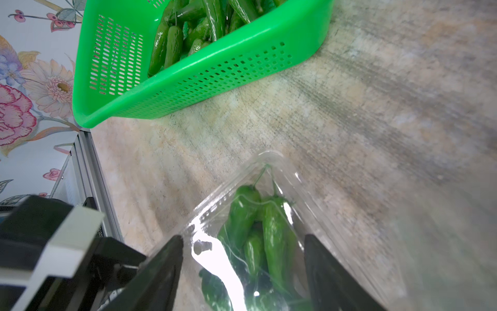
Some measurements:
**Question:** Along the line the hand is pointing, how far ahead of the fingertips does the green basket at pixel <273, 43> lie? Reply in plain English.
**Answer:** Around 3.6 in forward.

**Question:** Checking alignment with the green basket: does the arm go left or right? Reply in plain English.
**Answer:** Right.

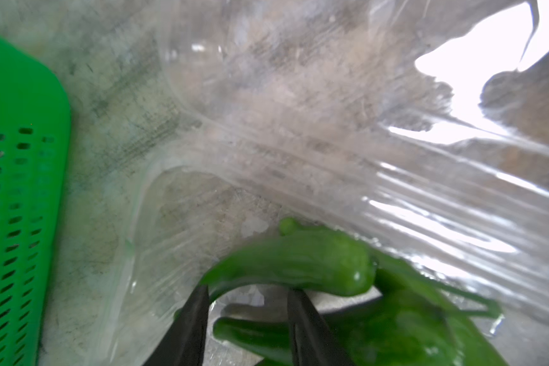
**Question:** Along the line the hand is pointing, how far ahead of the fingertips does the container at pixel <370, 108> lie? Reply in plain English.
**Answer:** Around 1.6 in forward.

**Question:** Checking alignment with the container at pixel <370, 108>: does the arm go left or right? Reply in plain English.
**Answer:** Right.

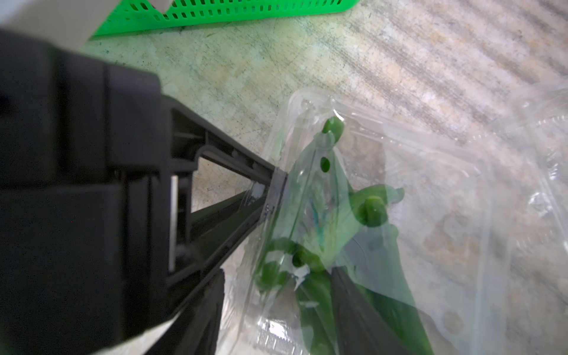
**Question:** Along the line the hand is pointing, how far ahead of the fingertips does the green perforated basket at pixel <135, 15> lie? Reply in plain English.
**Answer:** Around 5.5 in forward.

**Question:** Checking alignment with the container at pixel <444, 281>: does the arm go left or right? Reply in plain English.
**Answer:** Right.

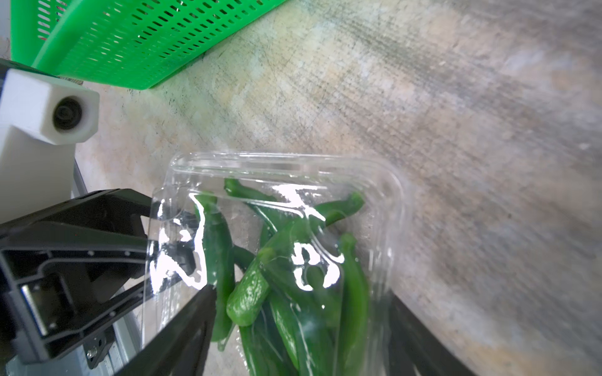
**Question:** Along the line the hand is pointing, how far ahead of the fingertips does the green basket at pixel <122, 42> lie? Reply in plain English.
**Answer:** Around 5.0 in forward.

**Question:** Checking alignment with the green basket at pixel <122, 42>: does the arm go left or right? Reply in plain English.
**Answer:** Left.

